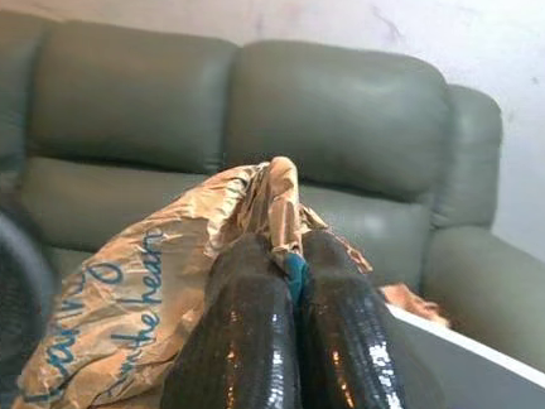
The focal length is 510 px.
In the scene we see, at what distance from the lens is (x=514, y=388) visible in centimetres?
56.3

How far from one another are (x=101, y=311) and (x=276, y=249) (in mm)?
48

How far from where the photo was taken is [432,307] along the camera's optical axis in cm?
107.5

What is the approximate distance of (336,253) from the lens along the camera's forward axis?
0.292ft

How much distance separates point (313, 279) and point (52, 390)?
6.1 cm

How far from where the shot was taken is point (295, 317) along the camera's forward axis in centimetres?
7.5

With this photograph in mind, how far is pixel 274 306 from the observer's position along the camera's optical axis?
0.068 meters

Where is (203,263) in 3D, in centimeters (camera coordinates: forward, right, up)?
(12.3, -1.7, -1.4)

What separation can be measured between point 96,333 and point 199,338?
0.053 m

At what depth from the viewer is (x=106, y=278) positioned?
0.391 feet

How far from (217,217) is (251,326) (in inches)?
2.63

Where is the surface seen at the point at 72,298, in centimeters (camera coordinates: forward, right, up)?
(11.6, -4.7, -2.2)

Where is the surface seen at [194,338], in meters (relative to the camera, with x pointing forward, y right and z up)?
(0.067, -0.010, -0.018)

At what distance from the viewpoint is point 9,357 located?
0.466 metres

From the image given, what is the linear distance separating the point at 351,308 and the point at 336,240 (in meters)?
0.033

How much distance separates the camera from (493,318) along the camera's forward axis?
92.9cm

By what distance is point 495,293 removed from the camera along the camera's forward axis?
979mm
